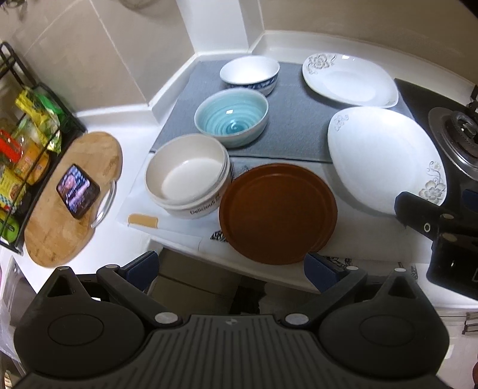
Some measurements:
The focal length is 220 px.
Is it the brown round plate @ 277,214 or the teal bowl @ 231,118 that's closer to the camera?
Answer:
The brown round plate.
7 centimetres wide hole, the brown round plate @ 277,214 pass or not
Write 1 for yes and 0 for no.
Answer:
0
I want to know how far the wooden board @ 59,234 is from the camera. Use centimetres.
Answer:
31.9 centimetres.
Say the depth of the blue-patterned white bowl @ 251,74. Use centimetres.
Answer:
41.8 centimetres.
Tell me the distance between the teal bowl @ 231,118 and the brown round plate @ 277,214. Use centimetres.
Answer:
20.2 centimetres.
